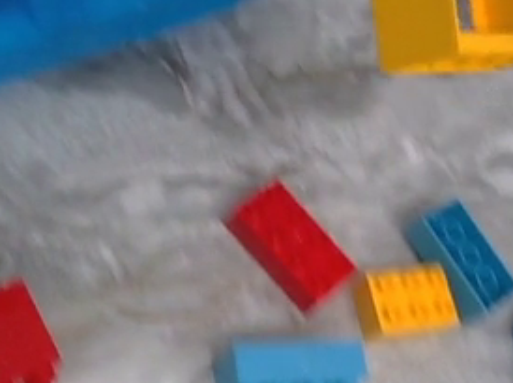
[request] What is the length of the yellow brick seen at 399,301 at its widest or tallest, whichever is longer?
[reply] That's around 5 centimetres.
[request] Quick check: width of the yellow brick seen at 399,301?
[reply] 3 centimetres wide.
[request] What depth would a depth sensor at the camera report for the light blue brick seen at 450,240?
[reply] Roughly 40 centimetres.
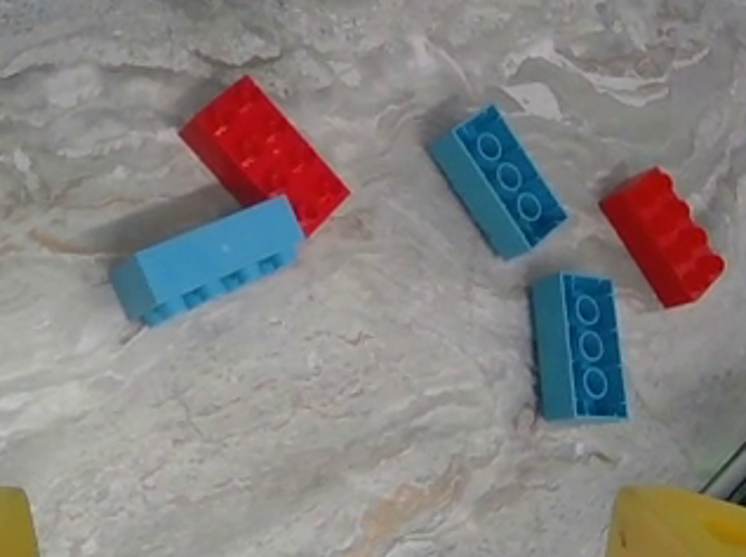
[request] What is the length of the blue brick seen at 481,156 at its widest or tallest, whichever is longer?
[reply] That's around 6 centimetres.
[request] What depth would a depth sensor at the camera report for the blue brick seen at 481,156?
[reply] Roughly 41 centimetres.
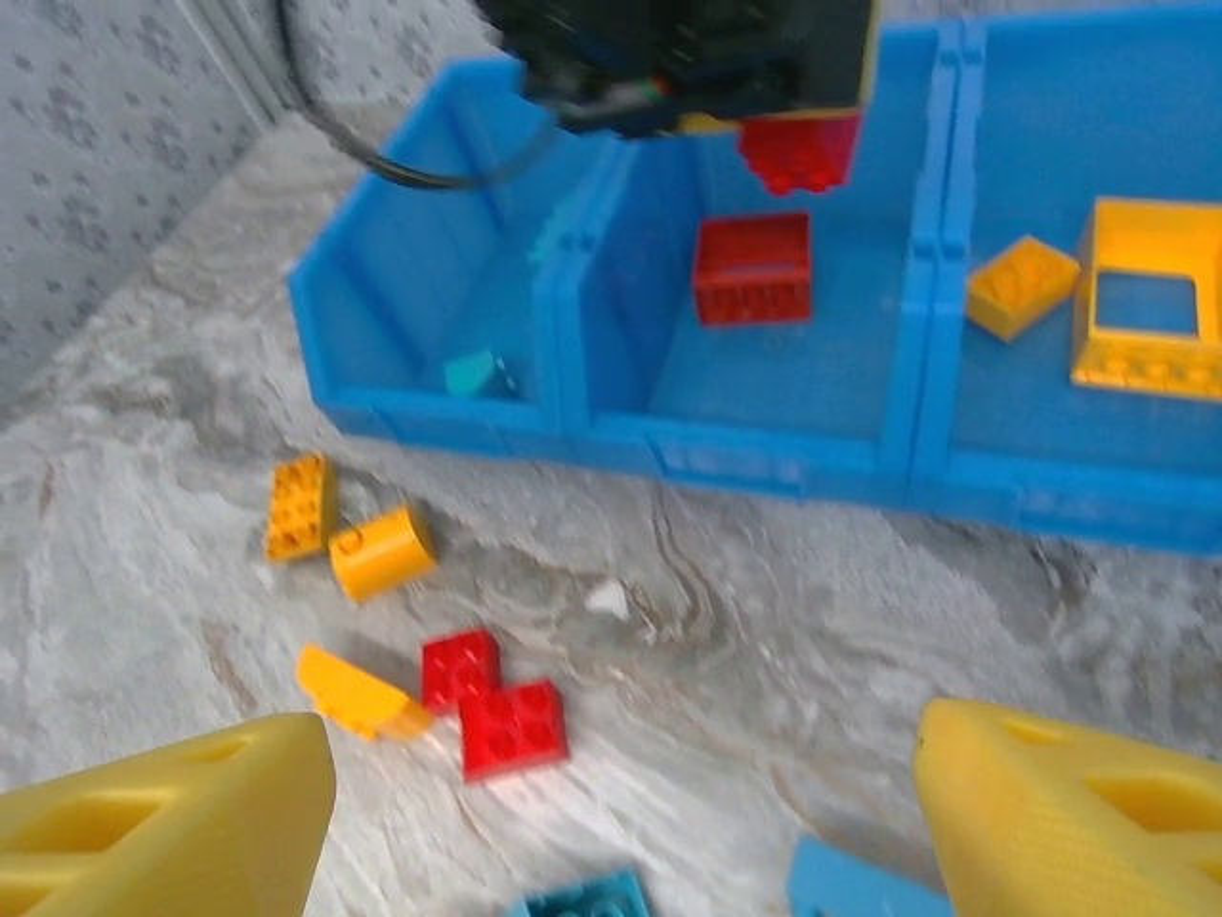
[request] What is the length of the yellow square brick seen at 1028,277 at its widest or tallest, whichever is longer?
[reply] That's around 5 centimetres.
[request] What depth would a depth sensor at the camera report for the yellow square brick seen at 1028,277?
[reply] Roughly 38 centimetres.
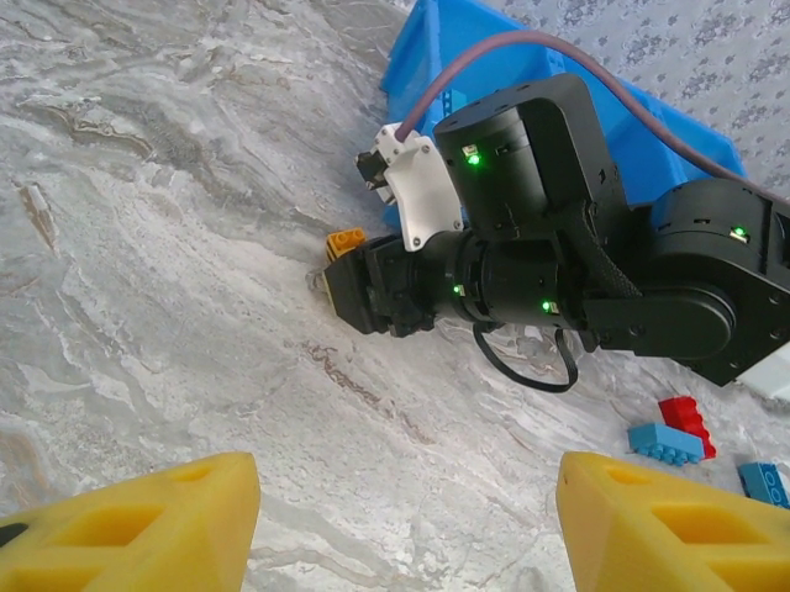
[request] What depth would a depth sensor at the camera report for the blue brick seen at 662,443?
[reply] Roughly 44 centimetres.
